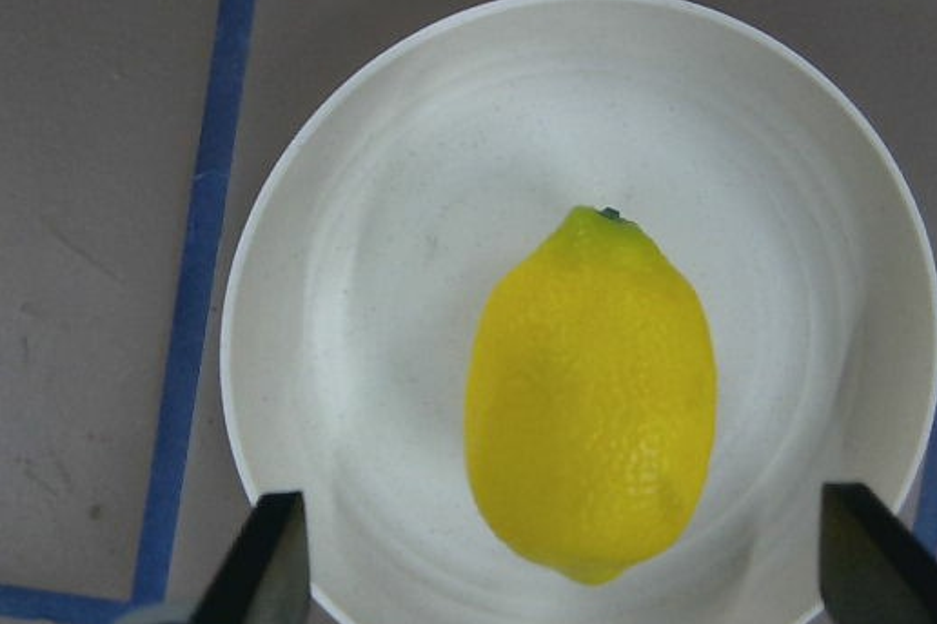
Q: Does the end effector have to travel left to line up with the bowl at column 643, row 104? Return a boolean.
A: false
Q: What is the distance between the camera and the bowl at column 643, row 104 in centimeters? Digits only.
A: 25.0
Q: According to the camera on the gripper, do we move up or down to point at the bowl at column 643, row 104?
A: up
